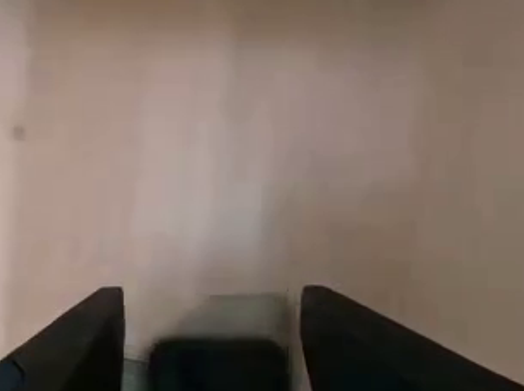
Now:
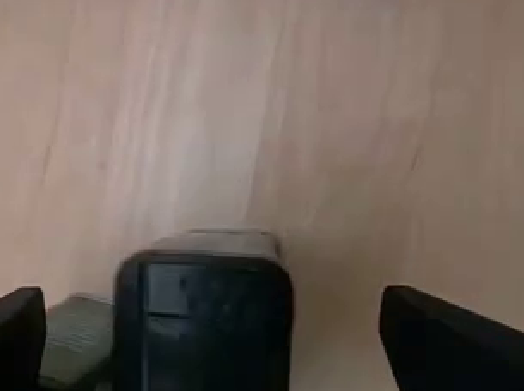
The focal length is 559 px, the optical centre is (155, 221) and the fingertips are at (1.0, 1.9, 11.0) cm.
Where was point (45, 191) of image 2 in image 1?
[75, 271]
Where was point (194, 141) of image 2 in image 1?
[207, 216]
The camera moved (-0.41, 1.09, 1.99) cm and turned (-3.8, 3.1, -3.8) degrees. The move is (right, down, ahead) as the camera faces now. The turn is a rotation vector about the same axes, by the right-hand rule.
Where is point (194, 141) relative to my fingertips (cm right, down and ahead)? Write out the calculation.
Same point in image 1: (207, 216)
Lens distortion: small
Without the rotation = (207, 216) rotated by (3.8, -3.1, 3.8) degrees = (178, 181)
Shift in y = 181 - 141 = 40 px
Pixels from centre = 181 - 221 = -40 px
Depth = (focal length × move down - pixels from centre × move ahead) / shift = (559 × 1.09 - (-40) × 1.99) / 40 = (609.31 - (-79.6)) / 40 = 688.91 / 40 = 17.2 cm
Right of the camera = (x - centre x) × depth / focal length = (194 - 155) × 17.2 / 559 = 1.2 cm
Down from the camera = (y - centre y) × depth / focal length = (141 - 221) × 17.2 / 559 = -2.5 cm
Offset = (right, down, depth) - fingertips = (1.2, -2.5, 17.2) - (1.0, 1.9, 11.0) = (0.2, -4.4, 6.2) cm
Would closing now pinch that exact spot? no
